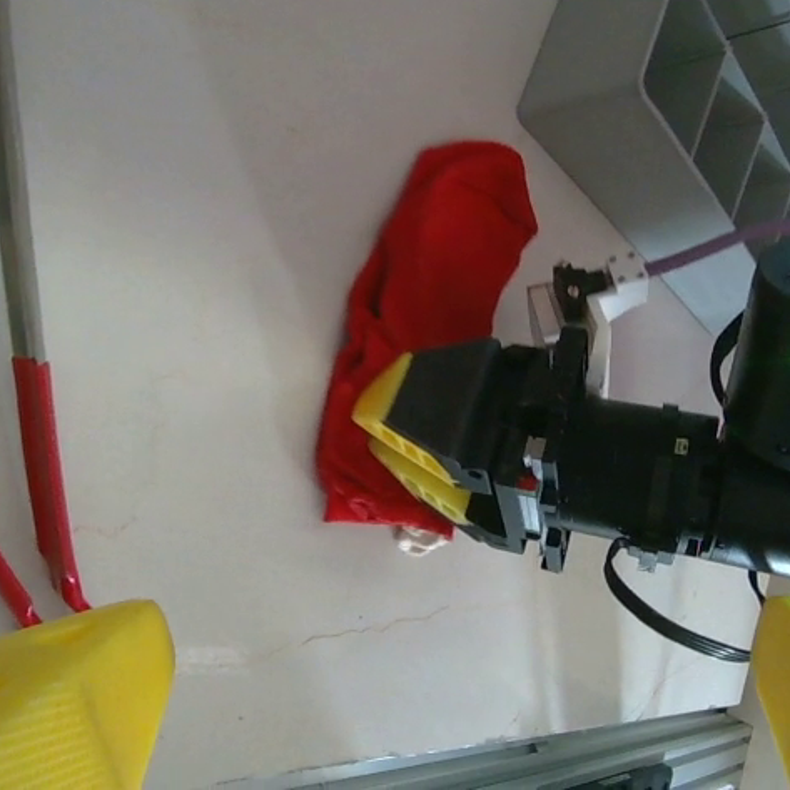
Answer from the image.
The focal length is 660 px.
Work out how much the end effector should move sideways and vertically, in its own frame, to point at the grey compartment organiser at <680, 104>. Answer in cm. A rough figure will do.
13 centimetres to the right and 6 centimetres up
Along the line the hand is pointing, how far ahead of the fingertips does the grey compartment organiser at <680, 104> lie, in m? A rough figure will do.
approximately 0.33 metres
